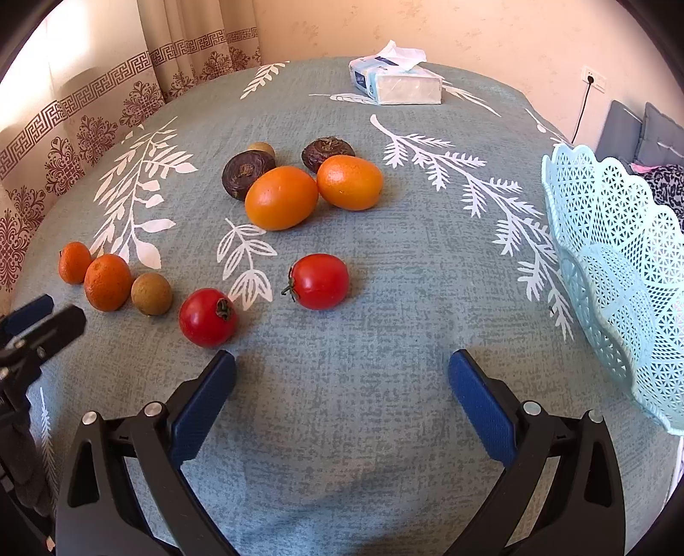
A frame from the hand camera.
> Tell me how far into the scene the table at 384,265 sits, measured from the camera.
13.9cm
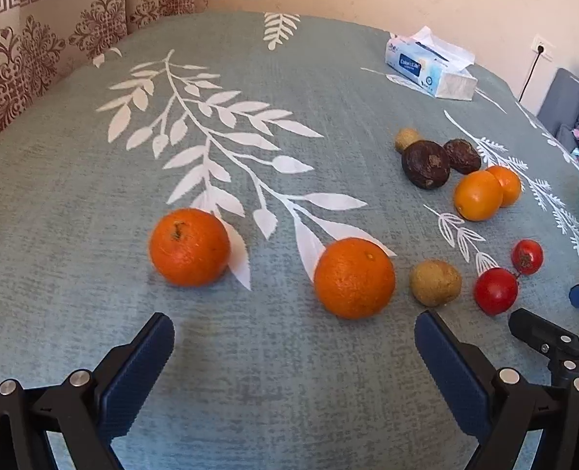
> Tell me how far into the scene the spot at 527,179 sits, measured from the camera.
26.0cm
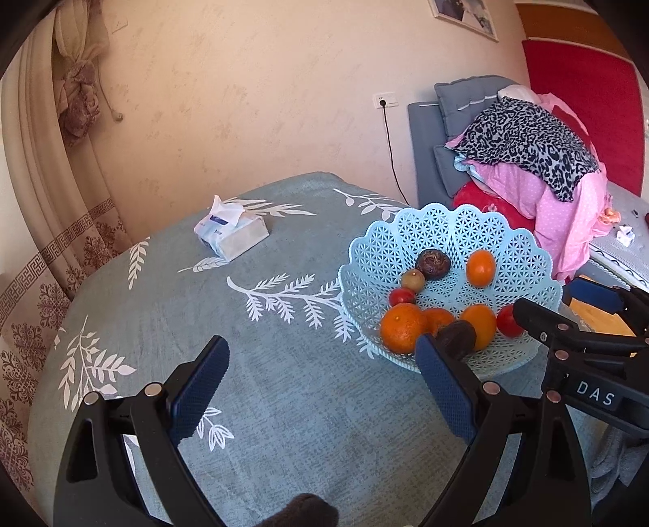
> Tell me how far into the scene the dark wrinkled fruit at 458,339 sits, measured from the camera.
15.2cm
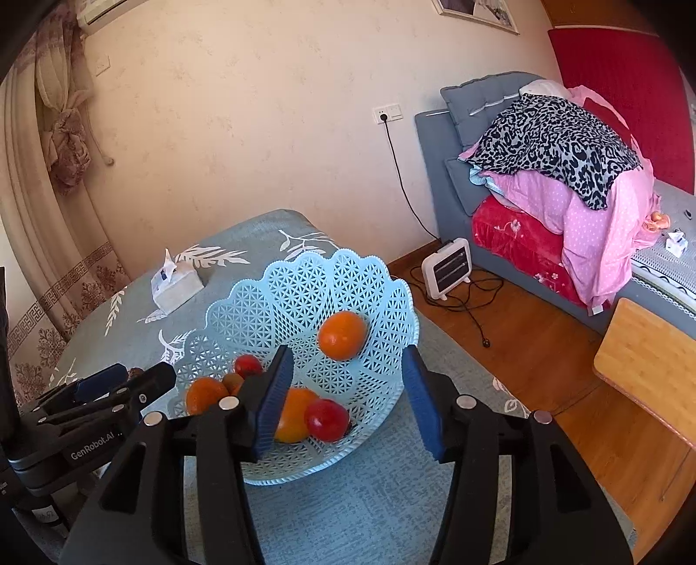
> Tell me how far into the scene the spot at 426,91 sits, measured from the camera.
120.8cm
